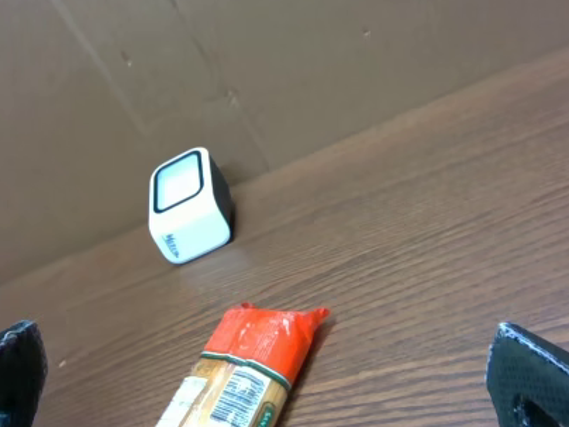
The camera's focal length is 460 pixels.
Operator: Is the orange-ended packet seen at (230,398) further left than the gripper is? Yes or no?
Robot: yes
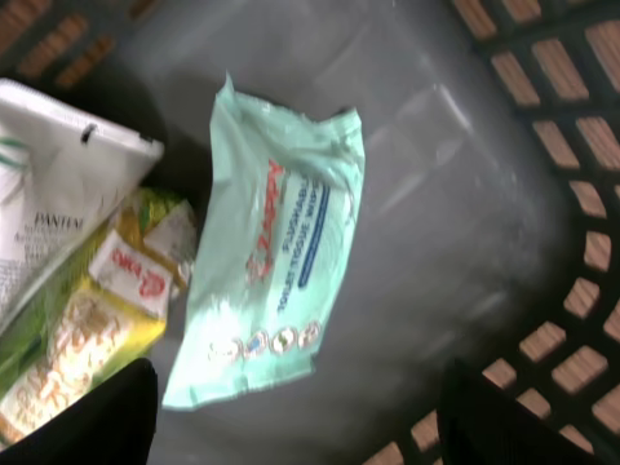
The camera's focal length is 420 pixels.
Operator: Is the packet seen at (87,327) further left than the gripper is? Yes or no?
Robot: yes
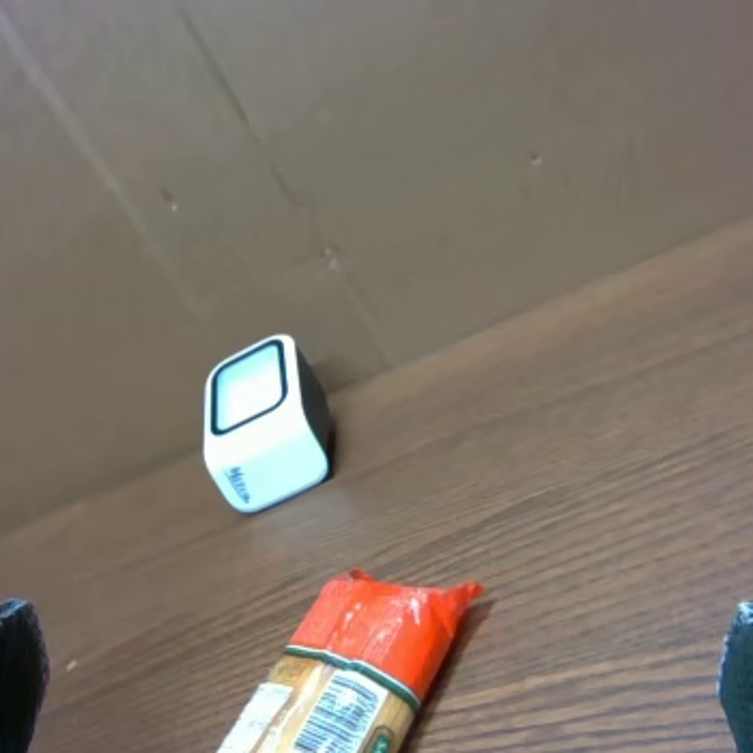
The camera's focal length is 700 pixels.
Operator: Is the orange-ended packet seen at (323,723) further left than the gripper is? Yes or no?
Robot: yes
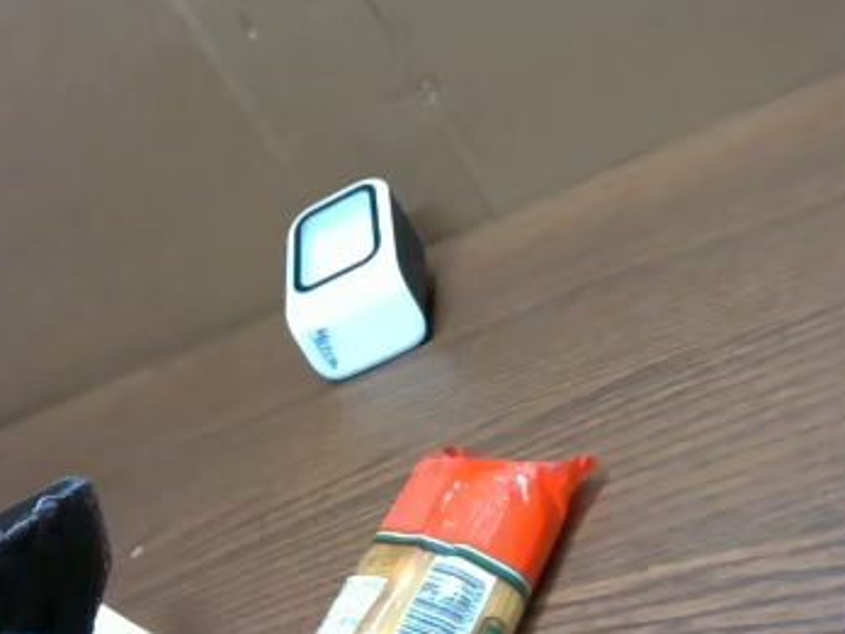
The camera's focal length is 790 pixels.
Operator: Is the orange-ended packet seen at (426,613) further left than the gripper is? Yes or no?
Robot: yes
